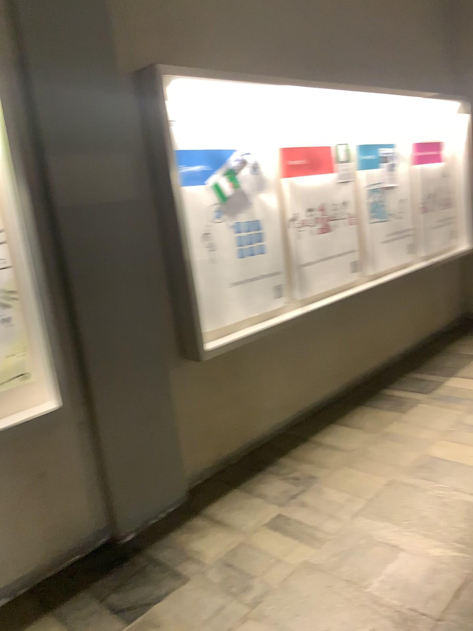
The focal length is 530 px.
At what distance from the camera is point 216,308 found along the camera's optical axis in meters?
3.08

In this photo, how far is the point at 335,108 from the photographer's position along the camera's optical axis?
3.50 metres

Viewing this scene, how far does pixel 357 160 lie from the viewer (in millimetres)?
3756

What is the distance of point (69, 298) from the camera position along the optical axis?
2312mm

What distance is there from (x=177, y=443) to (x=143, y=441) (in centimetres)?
20

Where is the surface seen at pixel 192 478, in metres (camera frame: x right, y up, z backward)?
(-0.24, -0.94, -2.92)

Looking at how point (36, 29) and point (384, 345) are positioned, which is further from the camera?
point (384, 345)

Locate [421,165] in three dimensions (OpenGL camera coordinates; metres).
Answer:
(1.51, 1.16, -4.28)

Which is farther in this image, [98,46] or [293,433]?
[293,433]

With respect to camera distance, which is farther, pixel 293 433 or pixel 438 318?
pixel 438 318

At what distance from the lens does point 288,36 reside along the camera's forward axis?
11.6 ft

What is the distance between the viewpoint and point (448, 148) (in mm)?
4422

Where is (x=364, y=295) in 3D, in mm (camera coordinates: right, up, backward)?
(978, 97, -3984)

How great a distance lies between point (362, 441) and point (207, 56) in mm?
2419

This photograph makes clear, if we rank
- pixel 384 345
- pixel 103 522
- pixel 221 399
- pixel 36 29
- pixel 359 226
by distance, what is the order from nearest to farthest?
1. pixel 36 29
2. pixel 103 522
3. pixel 221 399
4. pixel 359 226
5. pixel 384 345

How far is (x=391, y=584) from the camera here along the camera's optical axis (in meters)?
2.05

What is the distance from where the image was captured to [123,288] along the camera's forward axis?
2.49 meters

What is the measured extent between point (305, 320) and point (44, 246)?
73.6 inches

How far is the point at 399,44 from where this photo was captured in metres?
4.08

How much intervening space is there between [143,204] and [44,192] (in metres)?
0.44

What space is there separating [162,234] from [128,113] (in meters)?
0.58

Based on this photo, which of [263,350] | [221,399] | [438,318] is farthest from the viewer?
[438,318]

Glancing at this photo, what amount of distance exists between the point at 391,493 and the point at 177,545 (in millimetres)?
1087
